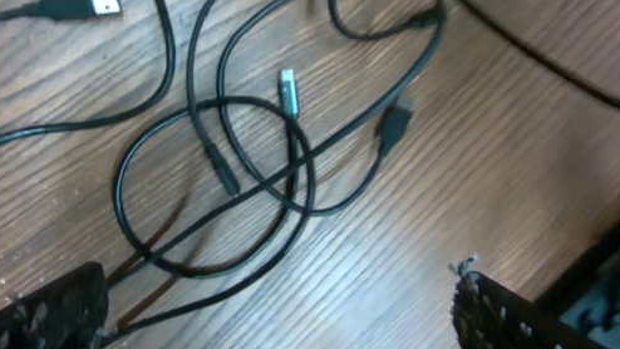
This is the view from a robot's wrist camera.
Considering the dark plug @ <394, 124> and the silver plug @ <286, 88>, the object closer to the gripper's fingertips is the silver plug.
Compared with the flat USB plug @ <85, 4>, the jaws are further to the right in the image.
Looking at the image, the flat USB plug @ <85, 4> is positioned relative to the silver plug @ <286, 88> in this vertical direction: up.
